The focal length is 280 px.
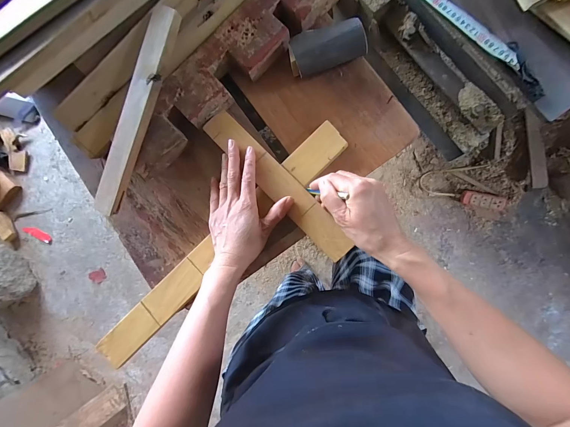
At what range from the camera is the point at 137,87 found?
0.391 metres

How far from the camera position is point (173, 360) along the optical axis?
1.011 feet

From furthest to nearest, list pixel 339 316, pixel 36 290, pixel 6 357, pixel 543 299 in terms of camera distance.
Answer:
pixel 36 290 → pixel 6 357 → pixel 543 299 → pixel 339 316

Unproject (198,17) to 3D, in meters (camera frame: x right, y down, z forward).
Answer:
(-0.127, -0.285, 0.413)

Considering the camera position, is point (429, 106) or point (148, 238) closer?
point (148, 238)

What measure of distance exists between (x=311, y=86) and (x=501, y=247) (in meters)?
1.153

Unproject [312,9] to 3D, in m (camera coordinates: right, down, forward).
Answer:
(0.040, -0.292, 0.407)

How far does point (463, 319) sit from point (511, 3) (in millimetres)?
509

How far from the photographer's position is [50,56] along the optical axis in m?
0.399

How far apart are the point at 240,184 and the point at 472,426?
331mm

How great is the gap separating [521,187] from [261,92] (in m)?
1.212

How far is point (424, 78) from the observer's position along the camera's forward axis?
0.549 meters

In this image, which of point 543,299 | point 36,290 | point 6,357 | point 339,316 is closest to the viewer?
point 339,316

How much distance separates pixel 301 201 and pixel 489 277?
3.693ft

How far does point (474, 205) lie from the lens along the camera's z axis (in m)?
1.144

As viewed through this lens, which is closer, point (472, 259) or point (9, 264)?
point (472, 259)

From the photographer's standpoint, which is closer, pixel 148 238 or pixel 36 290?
pixel 148 238

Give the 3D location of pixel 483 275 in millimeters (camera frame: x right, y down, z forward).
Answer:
(797, 249, 1135)

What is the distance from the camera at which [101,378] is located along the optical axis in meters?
1.313

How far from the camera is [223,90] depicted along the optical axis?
41.9 cm

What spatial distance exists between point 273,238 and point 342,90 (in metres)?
0.245

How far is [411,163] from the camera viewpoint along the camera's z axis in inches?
46.76

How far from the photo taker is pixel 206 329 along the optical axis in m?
0.323
